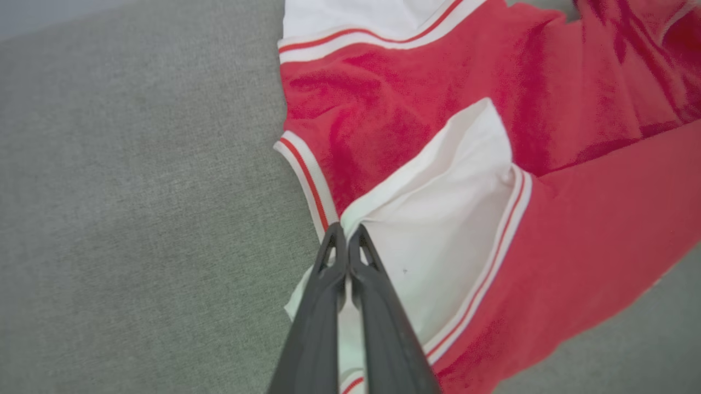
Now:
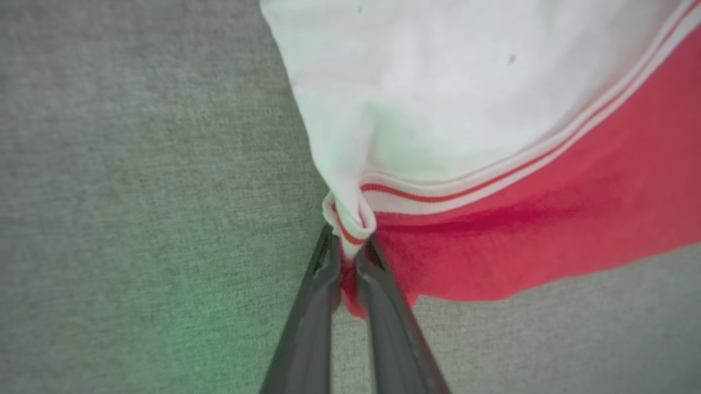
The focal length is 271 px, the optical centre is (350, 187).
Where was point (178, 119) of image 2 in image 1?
[229, 338]
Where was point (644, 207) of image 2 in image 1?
[530, 316]
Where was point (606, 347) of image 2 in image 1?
out of view
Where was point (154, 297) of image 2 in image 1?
out of view
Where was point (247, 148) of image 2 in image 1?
[268, 345]
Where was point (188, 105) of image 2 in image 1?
[233, 328]
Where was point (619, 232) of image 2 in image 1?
[519, 339]
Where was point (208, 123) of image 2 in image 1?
[245, 336]
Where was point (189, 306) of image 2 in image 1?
out of view
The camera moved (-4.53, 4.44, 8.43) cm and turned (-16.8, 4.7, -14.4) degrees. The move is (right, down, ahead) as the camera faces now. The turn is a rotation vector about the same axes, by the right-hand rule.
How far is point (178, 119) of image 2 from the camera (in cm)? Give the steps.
Match in image 1: (229, 338)
Lens distortion: small
Corrected for the turn = (229, 338) rotated by (16.8, -4.7, 14.4) degrees = (191, 217)
Shift in y = 217 - 119 = 98 px
Pixels from centre = 217 - 187 = 30 px
Depth = (focal length * move down - pixels from centre * move ahead) / shift = (271 * 4.44 - 30 * 8.43) / 98 = (1203.24 - 252.9) / 98 = 950.34 / 98 = 9.7 cm
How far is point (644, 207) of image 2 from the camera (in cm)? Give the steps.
Match in image 1: (530, 316)
Lens distortion: too large to triangulate
Estimated depth ≈ 11.2 cm
